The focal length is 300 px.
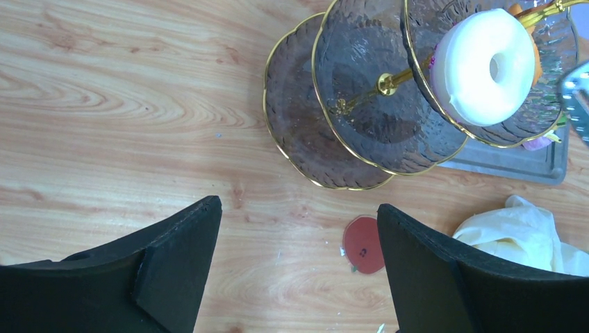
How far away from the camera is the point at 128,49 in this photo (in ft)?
1.133

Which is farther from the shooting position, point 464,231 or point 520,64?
point 464,231

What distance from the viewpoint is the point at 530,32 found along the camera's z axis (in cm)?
19.3

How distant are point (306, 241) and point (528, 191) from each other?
0.444 meters

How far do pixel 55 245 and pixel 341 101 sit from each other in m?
0.337

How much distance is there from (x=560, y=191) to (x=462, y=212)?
0.253m

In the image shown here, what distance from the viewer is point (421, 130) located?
0.329 metres

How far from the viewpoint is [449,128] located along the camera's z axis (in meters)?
0.323

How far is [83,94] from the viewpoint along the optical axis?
0.330 metres

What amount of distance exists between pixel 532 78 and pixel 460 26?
0.193 ft

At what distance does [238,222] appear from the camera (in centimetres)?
38.1

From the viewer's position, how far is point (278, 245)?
396mm

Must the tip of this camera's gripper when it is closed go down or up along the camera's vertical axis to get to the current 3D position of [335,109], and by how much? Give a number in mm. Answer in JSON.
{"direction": "up", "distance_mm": 76}

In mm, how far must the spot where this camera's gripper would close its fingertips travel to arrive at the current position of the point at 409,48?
121

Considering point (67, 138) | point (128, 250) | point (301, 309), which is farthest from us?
point (301, 309)

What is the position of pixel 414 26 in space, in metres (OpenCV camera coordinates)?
(0.072, -0.090, 0.187)

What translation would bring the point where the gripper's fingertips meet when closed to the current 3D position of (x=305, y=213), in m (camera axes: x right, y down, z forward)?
(0.009, 0.041, 0.261)

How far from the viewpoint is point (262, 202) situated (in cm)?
39.1

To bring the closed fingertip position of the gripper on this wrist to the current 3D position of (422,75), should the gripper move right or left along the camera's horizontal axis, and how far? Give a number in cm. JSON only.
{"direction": "right", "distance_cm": 7.5}

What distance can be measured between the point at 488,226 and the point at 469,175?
104mm

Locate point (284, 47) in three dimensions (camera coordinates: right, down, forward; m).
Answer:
(-0.019, -0.153, 0.375)

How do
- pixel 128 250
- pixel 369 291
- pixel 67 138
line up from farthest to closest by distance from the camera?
pixel 369 291 > pixel 67 138 > pixel 128 250

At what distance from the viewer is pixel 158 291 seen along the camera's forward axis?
85 mm

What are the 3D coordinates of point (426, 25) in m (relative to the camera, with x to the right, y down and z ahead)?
(0.082, -0.093, 0.192)

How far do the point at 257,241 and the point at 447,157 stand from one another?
24.5 cm

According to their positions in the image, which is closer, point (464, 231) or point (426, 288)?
point (426, 288)
